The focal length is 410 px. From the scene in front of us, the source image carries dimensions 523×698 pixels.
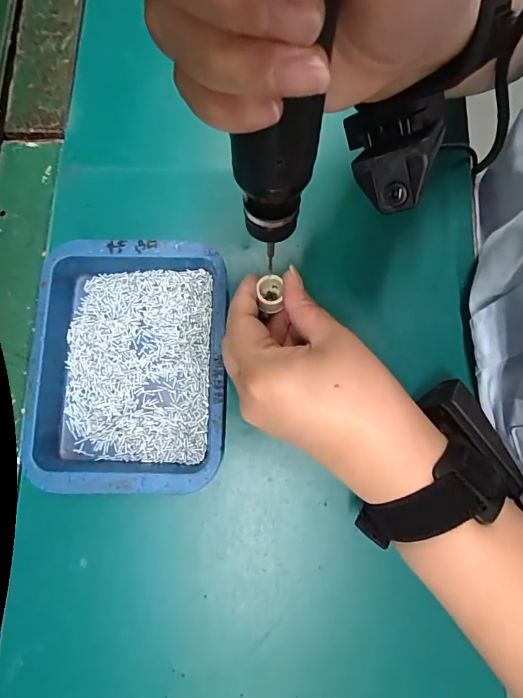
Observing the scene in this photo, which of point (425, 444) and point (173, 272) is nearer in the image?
point (425, 444)

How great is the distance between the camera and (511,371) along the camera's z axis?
248mm

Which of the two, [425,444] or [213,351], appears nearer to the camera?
[425,444]

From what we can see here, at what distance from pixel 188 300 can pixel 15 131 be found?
197mm

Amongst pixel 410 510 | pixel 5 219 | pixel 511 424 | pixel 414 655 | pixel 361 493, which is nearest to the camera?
pixel 410 510

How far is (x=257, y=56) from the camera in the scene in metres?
0.102

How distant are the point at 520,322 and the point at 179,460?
218 mm

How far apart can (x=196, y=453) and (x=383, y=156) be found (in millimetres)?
194

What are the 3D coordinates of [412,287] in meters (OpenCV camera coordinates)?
(0.109, -0.044, 0.295)

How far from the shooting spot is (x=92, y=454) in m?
0.264

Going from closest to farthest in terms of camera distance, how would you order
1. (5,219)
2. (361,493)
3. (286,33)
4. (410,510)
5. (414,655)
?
(286,33), (410,510), (361,493), (5,219), (414,655)

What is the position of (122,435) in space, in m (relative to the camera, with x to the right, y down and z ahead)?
(-0.091, 0.056, 0.265)

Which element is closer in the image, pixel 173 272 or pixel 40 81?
pixel 173 272

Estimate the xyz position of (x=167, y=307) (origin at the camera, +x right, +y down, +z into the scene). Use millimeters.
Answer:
(-64, -28, 277)

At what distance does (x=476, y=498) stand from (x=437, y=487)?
0.018m

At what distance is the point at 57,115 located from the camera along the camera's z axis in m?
0.313

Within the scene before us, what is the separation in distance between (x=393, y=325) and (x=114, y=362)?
0.194 metres

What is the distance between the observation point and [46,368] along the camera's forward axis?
0.260 metres

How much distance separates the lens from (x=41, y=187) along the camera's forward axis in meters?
0.305

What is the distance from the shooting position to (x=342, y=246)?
0.288 m

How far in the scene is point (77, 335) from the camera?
27.7 centimetres

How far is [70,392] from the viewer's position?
0.271 metres

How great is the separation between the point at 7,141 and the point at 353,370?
31.3 centimetres
